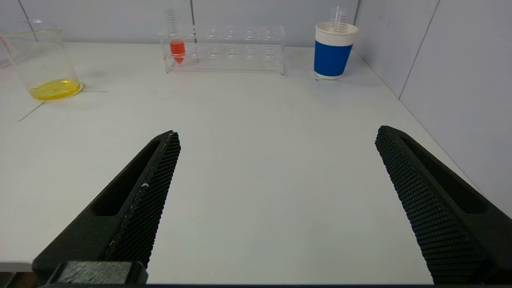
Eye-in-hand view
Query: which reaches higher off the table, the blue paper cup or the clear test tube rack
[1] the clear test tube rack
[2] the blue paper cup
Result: [2] the blue paper cup
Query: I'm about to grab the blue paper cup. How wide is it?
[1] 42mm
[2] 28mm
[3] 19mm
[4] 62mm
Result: [4] 62mm
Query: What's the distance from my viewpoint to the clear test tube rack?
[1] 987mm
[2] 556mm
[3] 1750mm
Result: [2] 556mm
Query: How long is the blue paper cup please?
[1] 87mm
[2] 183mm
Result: [1] 87mm
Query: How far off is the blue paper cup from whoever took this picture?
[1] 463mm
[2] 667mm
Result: [1] 463mm
